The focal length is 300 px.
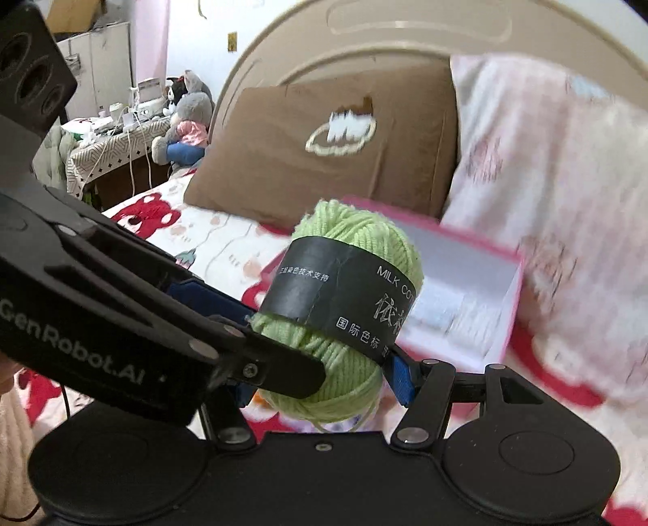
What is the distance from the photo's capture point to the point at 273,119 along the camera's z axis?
0.614 meters

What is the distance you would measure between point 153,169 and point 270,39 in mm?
817

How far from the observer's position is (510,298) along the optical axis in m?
0.332

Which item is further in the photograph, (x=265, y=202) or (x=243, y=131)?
(x=243, y=131)

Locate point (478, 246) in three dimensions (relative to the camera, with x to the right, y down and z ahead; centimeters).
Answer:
(21.1, -4.6, 37.0)

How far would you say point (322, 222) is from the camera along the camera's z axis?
136mm

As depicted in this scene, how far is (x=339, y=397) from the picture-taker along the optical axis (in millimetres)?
113

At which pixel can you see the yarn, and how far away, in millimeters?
(356, 239), 129 millimeters

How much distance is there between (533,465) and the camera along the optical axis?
38 mm

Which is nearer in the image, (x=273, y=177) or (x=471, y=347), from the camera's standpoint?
(x=471, y=347)

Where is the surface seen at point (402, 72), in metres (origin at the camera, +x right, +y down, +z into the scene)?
(0.139, -0.360, 0.420)

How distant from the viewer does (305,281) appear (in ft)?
0.391

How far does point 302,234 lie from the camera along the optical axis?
5.47 inches

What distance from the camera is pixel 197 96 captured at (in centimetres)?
102.8

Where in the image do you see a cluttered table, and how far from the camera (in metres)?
(109, 146), 0.959 metres

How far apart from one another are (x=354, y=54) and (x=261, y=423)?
68.4 centimetres

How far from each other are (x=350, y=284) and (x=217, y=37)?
4.369ft

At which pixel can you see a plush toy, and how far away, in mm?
[184, 121], 1037 mm

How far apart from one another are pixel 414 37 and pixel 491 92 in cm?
21.3

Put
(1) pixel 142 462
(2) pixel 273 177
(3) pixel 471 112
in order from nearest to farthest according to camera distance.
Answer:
(1) pixel 142 462, (3) pixel 471 112, (2) pixel 273 177
